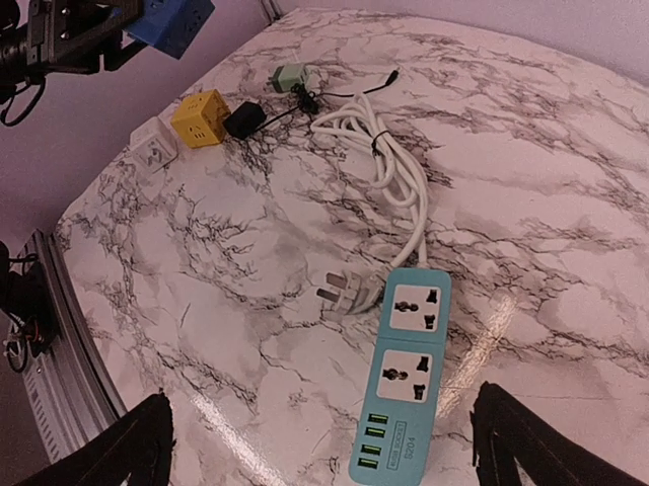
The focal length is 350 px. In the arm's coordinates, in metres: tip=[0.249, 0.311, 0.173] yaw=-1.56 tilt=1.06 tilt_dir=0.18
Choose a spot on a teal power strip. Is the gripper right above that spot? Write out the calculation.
Teal power strip: pixel (400, 407)
Where the gripper would land: (381, 429)
Offset right in the image: about 0.013 m
Offset up in the image: about 0.014 m
Image right, in the arm's axes = (cos(yaw), sin(yaw)) = (cos(-1.56), sin(-1.56)) = (0.011, -1.000)
Image up, in the arm's axes = (-sin(yaw), cos(yaw)) = (1.000, 0.011)
Move = offset right * image right + offset up * image up = 0.013 * (0.011, -1.000) + 0.014 * (1.000, 0.011) = (0.014, -0.013) m
New position = tip + move = (0.249, 0.311) + (0.014, -0.013) = (0.263, 0.298) m
Distance to move = sqrt(0.014^2 + (-0.013)^2) = 0.019 m
Lined up (within 0.02 m)? 0.019 < 0.02, so yes
